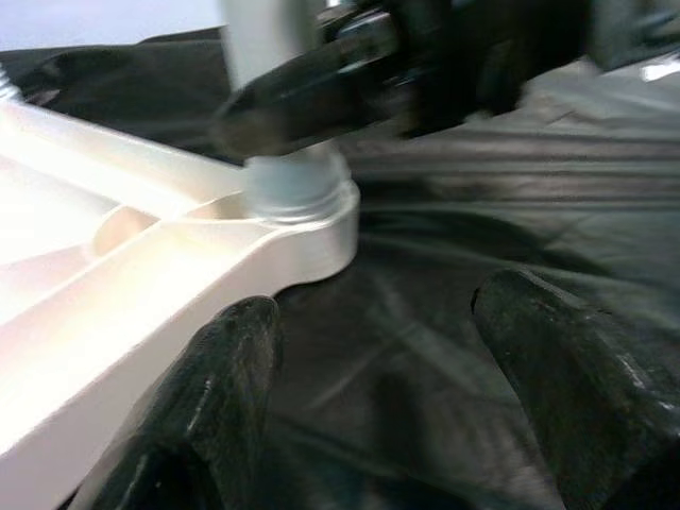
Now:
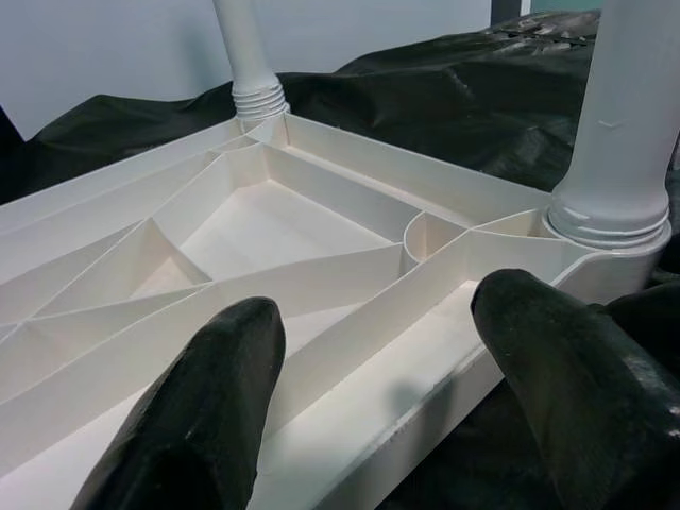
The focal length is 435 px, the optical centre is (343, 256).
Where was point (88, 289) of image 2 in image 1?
out of view
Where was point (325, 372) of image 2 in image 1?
out of view
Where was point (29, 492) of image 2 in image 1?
out of view
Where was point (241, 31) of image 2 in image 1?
out of view
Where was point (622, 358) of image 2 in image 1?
on the gripper
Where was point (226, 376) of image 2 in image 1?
on the gripper
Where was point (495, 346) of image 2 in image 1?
on the gripper
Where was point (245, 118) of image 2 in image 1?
out of view
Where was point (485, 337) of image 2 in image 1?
on the gripper
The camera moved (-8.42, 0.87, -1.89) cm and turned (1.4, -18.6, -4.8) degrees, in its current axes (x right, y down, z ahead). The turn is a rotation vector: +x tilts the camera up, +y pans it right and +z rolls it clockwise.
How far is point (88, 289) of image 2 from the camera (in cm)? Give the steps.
Match in image 1: out of view, so can't triangulate
Estimated depth ≈ 22.1 cm
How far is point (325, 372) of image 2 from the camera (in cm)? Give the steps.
Match in image 1: out of view, so can't triangulate
Estimated depth ≈ 16.5 cm
